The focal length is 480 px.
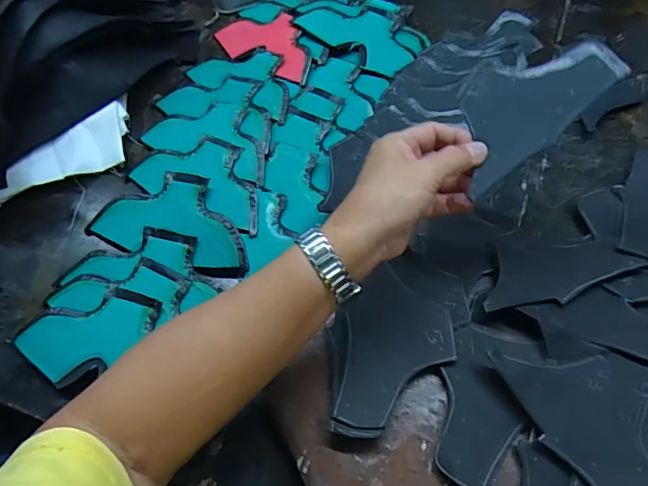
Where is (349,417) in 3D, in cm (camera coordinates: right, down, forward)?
(1.8, 12.4, 33.8)

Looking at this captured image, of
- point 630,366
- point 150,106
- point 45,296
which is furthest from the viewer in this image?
point 150,106

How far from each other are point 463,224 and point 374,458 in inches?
8.78

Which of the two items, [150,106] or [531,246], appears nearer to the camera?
[531,246]

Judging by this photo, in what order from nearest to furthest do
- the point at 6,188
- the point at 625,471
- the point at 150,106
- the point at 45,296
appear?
the point at 625,471 → the point at 45,296 → the point at 6,188 → the point at 150,106

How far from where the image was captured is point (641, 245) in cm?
41.1

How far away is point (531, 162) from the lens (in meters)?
0.49

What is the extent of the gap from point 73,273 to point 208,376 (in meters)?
0.23

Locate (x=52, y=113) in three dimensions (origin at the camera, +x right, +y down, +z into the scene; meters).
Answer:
(-0.285, -0.136, 0.499)

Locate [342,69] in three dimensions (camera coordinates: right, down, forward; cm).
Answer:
(2.1, -20.0, 54.8)

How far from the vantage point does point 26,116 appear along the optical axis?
47.9cm

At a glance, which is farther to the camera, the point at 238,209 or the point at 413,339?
the point at 238,209

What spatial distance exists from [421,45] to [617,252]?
0.32 meters

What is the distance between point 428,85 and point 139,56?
33.6 cm

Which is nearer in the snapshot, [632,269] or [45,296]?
[632,269]

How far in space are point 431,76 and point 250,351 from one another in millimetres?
383

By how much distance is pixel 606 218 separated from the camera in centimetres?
43.7

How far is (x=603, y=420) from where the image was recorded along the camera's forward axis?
1.068ft

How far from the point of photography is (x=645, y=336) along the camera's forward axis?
359 mm

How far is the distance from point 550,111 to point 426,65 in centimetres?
22.2

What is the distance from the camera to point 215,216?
44.5cm

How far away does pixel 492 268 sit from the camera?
41.9 cm

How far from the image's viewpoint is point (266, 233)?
17.54 inches
